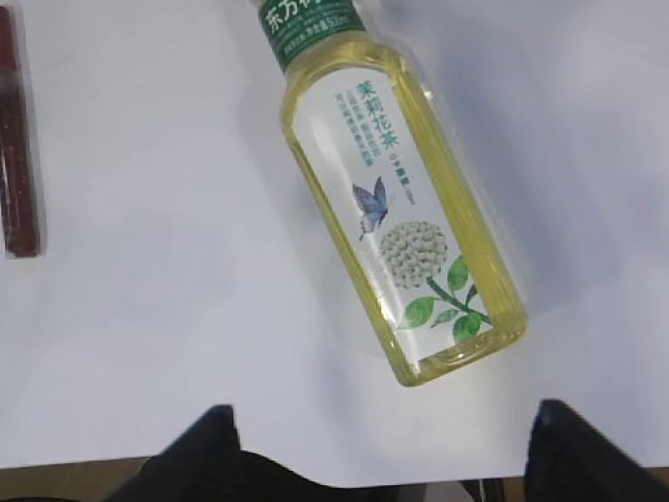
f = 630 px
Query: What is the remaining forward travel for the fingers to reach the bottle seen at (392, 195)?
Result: approximately 0.138 m
